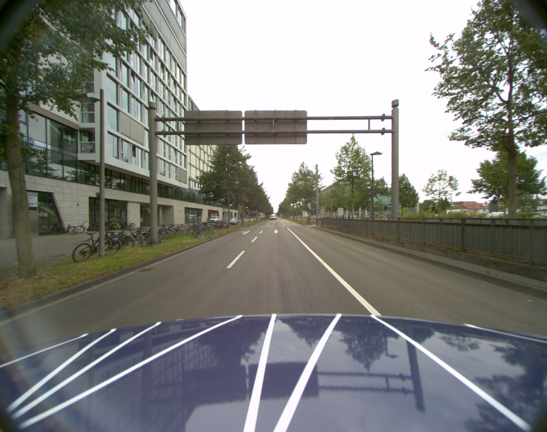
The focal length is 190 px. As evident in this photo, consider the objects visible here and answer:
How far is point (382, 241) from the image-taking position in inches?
359

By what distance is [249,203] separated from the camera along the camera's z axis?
4184 cm

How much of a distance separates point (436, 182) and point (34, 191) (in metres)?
52.2

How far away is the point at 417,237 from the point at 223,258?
7.51 m

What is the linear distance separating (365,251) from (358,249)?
71 cm

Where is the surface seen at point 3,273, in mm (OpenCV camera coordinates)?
(-9154, 1853, 6477)

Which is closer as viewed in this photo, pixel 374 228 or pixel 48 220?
pixel 374 228

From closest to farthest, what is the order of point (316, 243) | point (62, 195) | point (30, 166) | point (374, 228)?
point (374, 228), point (316, 243), point (30, 166), point (62, 195)

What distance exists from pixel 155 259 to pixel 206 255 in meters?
2.15

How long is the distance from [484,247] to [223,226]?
70.4 feet

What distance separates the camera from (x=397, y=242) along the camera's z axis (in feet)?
27.5

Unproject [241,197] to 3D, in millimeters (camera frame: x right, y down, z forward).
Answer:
(-5824, -3579, 33967)

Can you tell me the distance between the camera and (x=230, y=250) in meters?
9.91

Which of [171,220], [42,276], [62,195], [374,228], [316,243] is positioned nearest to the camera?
[42,276]

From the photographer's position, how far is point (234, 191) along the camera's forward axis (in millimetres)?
31750

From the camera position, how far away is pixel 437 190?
33.6 metres

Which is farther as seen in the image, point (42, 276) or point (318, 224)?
point (318, 224)

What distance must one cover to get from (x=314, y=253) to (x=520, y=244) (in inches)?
224

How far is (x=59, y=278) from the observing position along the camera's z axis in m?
5.07

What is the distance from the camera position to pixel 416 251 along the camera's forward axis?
274 inches

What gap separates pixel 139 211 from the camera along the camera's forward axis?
1063 inches

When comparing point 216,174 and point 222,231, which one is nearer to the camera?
point 222,231

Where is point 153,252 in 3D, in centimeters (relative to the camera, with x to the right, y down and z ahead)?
(-543, 154, 860)
